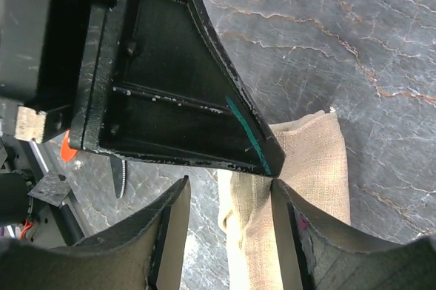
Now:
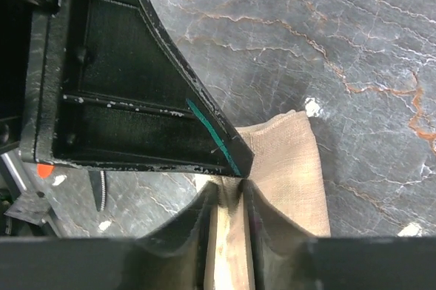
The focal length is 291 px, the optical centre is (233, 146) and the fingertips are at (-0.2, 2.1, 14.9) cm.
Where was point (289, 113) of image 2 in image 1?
[319, 114]
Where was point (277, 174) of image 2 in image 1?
[303, 175]
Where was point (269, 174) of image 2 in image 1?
[296, 174]
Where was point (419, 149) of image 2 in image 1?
out of view
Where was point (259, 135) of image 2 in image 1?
[292, 134]
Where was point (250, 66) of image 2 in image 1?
[279, 64]
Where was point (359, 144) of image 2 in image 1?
[386, 149]
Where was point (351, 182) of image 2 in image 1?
[375, 187]
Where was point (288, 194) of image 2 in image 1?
[312, 194]
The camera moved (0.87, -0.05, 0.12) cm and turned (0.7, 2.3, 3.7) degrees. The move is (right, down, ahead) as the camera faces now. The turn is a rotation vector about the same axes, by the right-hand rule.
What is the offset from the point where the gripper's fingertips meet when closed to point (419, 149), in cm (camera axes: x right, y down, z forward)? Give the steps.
In image 1: out of view, so can't triangulate
Depth by eye ≈ 16.5 cm
Right of the camera ≈ 10.7 cm
Down from the camera ≈ 0.2 cm
Offset = (right, down, depth) - fingertips = (10.7, 0.2, 16.5) - (-0.2, 2.1, 14.9) = (10.9, -1.9, 1.6) cm
Would closing now pinch that exact spot? no
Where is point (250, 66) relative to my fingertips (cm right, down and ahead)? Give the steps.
In image 1: (279, 64)
Lens distortion: small
Without the rotation = (279, 64) rotated by (-0.7, -2.3, -3.7) degrees = (262, 66)
Shift in x = 262 - 250 = 12 px
Pixels from centre = 262 - 233 = 29 px
Depth = (focal length · move right - pixels from centre · move ahead) / shift = (291 · 0.87 - 29 · 0.12) / 12 = (253.17 - 3.48) / 12 = 249.69 / 12 = 20.8 cm
Right of the camera = (x - centre x) · depth / focal length = (250 - 233) · 20.8 / 291 = 1.2 cm
Down from the camera = (y - centre y) · depth / focal length = (66 - 146) · 20.8 / 291 = -5.7 cm
Offset = (right, down, depth) - fingertips = (1.2, -5.7, 20.8) - (-0.2, 2.1, 14.9) = (1.4, -7.8, 5.9) cm
Would closing now pinch that exact spot? no
